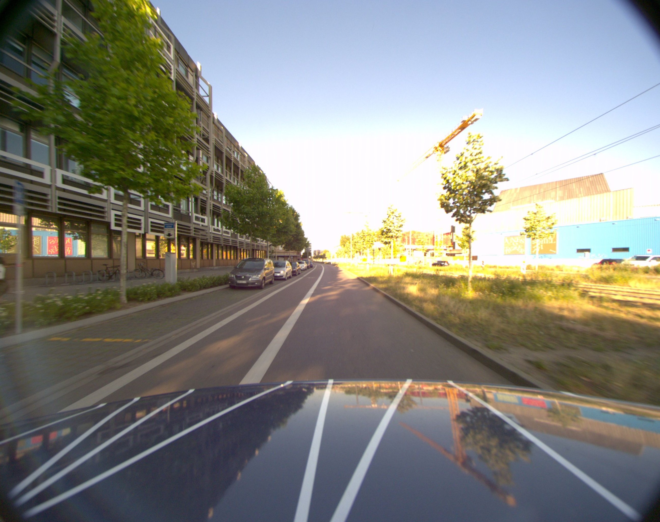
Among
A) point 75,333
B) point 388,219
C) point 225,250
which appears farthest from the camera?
point 225,250

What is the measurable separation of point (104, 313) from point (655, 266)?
39.2m

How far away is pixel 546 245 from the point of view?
4871cm

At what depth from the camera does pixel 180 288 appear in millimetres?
10490

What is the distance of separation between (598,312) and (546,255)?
56798 millimetres

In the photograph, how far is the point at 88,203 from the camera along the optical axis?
1206 cm

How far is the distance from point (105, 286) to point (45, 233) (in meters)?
3.62

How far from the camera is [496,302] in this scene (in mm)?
7682

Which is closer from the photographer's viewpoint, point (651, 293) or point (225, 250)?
point (651, 293)

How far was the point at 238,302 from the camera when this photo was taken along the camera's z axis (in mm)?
9305

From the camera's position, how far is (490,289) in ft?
30.2

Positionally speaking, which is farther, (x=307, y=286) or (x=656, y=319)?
(x=307, y=286)

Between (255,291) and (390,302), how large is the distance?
24.4 ft

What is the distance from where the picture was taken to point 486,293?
897 cm

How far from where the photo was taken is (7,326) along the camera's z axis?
453 cm

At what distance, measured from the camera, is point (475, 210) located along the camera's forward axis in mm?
8227

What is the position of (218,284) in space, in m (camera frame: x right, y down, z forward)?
(-6.25, 1.17, 12.80)

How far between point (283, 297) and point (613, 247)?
59.7m

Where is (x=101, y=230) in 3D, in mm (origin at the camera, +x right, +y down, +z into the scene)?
(-13889, -1989, 13990)

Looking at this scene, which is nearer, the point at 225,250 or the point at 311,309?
the point at 311,309

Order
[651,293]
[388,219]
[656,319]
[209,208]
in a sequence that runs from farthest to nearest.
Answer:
[209,208], [388,219], [651,293], [656,319]

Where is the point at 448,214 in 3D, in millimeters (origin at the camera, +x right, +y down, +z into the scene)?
(4508, -1870, 8938)

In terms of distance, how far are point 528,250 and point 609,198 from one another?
24.0m
